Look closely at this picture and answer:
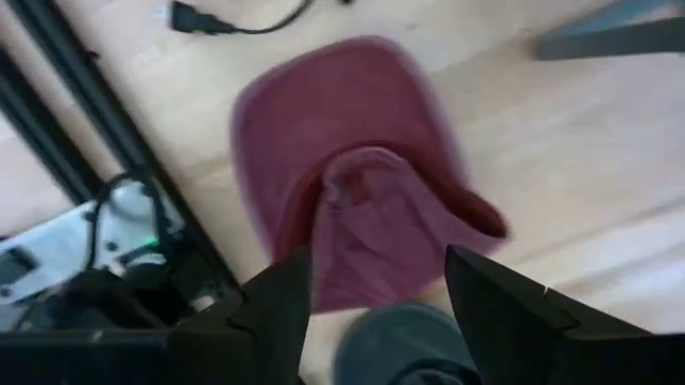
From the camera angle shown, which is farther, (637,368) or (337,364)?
(337,364)

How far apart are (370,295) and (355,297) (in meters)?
0.013

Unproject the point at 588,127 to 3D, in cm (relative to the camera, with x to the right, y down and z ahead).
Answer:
(20.0, -5.6, 28.2)

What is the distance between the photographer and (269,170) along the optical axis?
0.281 m

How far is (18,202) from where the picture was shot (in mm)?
301

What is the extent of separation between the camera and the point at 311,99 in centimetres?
25.8

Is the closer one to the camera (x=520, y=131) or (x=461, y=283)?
(x=461, y=283)

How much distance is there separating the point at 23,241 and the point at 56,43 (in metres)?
0.169

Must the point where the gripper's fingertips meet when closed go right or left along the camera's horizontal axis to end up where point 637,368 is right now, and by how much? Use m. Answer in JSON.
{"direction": "right", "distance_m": 0.027}

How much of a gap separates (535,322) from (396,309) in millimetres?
289

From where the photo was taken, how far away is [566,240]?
321mm

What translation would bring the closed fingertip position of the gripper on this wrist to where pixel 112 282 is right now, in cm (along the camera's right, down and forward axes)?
(-13.5, 2.8, 7.5)

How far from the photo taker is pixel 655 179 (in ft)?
0.978

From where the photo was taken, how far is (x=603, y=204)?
30.8cm

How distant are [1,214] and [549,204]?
0.489 m

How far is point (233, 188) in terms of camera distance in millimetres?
306

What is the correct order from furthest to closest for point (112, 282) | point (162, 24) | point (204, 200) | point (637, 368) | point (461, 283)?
point (204, 200), point (162, 24), point (112, 282), point (461, 283), point (637, 368)

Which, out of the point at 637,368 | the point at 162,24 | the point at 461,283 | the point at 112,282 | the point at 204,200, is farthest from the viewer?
the point at 204,200

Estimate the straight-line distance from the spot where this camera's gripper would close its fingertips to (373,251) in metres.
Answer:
0.175

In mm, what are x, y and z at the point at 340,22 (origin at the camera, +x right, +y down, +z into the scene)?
(-3, -127, 254)

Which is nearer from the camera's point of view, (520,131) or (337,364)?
(520,131)

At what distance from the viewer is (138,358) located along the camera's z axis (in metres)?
0.035

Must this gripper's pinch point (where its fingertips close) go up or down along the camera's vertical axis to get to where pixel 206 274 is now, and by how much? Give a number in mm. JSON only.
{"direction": "down", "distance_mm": 44}

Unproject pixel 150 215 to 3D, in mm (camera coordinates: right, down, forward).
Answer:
(-160, 16, 283)

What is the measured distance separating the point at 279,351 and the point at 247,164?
230 mm

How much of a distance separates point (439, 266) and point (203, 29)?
25.2 cm

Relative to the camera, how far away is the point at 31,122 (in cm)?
26.4
